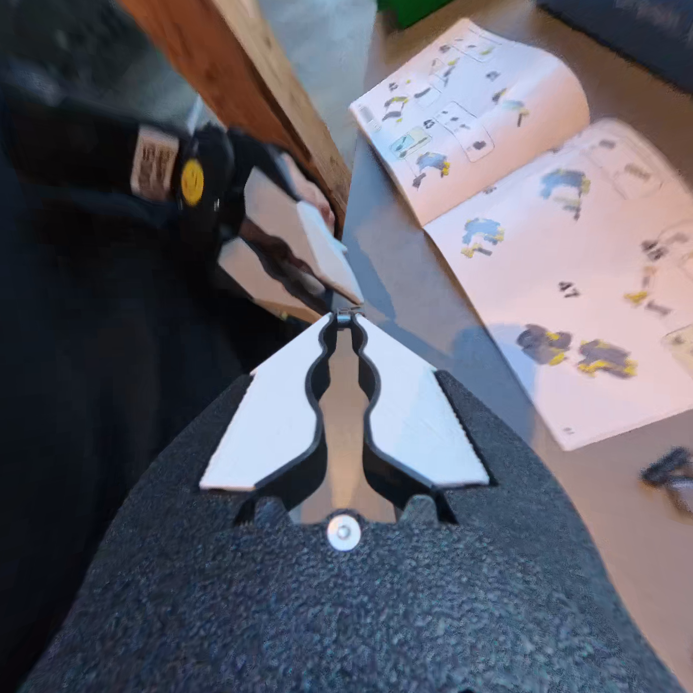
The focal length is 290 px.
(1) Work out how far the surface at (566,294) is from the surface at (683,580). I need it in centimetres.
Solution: 14.7 centimetres
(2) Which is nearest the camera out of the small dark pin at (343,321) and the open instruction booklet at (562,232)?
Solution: The small dark pin
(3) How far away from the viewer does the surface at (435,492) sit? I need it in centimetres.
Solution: 6.2 centimetres
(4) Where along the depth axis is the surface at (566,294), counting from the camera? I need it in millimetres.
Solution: 179 millimetres
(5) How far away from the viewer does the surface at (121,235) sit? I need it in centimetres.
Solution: 19.6 centimetres
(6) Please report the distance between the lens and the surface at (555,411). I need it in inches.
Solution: 6.6 inches
